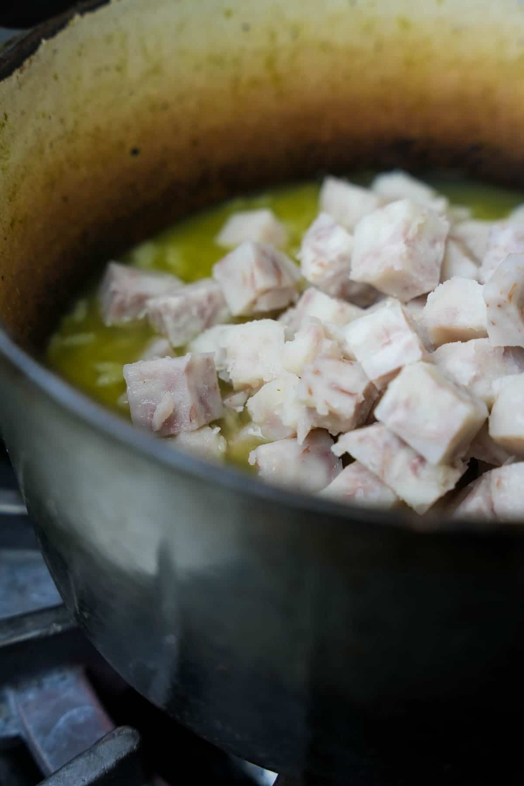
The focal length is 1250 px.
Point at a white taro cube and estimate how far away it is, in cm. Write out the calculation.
Position in the image: (400, 465)
Edges: (343, 434), (445, 492)
Span in pixels = sqrt((445 - 343)^2 + (492 - 434)^2) = 117 px
Actual span: about 2.6 cm
Distance = focal length * actual span / span in pixels = 1250 * 2.6 / 117 = 27.8 cm
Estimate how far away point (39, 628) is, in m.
0.305
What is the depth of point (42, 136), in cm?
34.4
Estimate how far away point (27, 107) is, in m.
0.330
